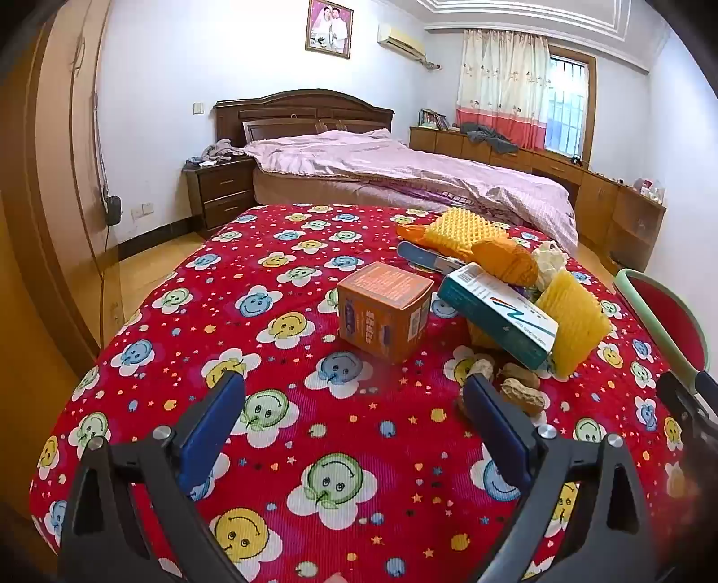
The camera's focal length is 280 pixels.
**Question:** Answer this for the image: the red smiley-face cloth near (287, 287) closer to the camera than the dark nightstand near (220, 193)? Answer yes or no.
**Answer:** yes

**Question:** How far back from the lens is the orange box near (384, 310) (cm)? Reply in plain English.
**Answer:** The orange box near (384, 310) lies at roughly 15.5 cm from the camera.

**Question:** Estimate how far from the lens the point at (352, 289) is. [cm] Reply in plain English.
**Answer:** From the lens, the point at (352, 289) is about 16.5 cm away.

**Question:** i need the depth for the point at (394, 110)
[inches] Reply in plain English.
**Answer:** The camera is separated from the point at (394, 110) by 111.5 in.

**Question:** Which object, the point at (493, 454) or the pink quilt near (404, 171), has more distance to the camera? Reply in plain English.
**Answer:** As for the point at (493, 454) and the pink quilt near (404, 171), the farther away is the pink quilt near (404, 171).

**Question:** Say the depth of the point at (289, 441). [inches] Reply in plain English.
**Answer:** Relative to the camera, the point at (289, 441) sits at a depth of 4.9 in.

